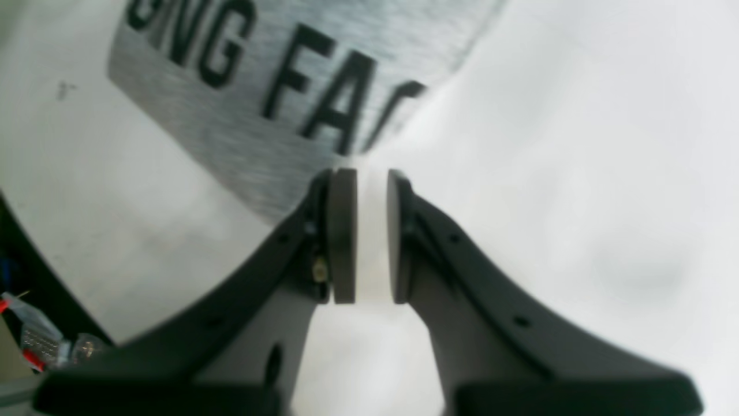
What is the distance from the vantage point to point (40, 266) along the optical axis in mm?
214

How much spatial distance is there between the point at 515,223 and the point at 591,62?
0.088m

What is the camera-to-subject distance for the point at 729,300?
135mm

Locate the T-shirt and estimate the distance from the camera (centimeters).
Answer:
(242, 115), 18.4 centimeters

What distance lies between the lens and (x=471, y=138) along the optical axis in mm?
162

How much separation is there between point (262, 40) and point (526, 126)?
150mm

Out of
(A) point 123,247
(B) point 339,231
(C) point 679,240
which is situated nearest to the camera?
(B) point 339,231

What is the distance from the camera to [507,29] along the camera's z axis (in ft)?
0.537

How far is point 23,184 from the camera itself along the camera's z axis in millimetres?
223

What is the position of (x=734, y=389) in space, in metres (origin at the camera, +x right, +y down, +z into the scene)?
(0.157, 0.078, 0.132)

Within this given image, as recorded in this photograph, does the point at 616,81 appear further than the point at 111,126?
No

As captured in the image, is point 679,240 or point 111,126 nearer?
point 679,240

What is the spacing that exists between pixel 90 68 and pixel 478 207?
27.6 centimetres

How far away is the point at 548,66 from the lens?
6.24 inches

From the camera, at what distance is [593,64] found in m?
0.155

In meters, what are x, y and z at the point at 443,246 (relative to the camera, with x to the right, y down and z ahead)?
(0.018, 0.009, 0.078)

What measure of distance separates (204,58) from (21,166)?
0.168 meters

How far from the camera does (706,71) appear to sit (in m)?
0.145
